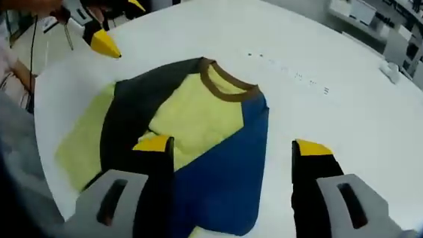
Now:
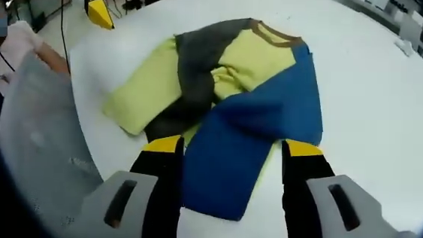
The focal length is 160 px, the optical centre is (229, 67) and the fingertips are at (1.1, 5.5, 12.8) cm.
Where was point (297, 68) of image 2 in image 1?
[244, 134]
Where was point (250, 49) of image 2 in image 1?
[190, 106]
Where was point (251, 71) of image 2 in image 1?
[183, 141]
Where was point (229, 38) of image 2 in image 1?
[169, 88]
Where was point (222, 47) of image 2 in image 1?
[156, 104]
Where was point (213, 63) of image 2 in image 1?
[143, 127]
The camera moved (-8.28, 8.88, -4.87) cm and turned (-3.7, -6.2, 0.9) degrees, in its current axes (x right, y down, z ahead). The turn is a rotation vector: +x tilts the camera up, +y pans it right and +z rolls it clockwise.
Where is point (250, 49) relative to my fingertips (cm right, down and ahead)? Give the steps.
In image 1: (190, 106)
Lens distortion: small
Corrected for the turn = (190, 106) rotated by (3.7, 6.2, -0.9) degrees = (209, 95)
Disparity in y = 95 − 49 = 46 px
Pixels from centre = 95 − 67 = 28 px
Depth = (focal length × move down − pixels from centre × move ahead) ÷ disparity = (160 × 8.88 − 28 × (-4.87)) ÷ 46 = (1420.8 − (-136.36)) ÷ 46 = 1557.16 ÷ 46 = 33.9 cm
Right of the camera = (x − centre x) × depth ÷ focal length = (250 − 229) × 33.9 ÷ 160 = 4.4 cm
Down from the camera = (y − centre y) × depth ÷ focal length = (49 − 67) × 33.9 ÷ 160 = -3.8 cm
Offset = (right, down, depth) − fingertips = (4.4, -3.8, 33.9) − (1.1, 5.5, 12.8) = (3.3, -9.3, 21.1) cm
If I closed now, would that point be between the fingertips? no
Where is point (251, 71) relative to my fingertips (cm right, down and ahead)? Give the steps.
In image 1: (183, 141)
Lens distortion: too large to triangulate
Estimated depth ≈ 26.8 cm
Right of the camera = (x − centre x) × depth ÷ focal length = (251 − 229) × 26.8 ÷ 160 = 3.7 cm
Down from the camera = (y − centre y) × depth ÷ focal length = (71 − 67) × 26.8 ÷ 160 = 0.7 cm
Offset = (right, down, depth) − fingertips = (3.7, 0.7, 26.8) − (1.1, 5.5, 12.8) = (2.6, -4.8, 14.0) cm
If I closed now, would that point be between the fingertips? no
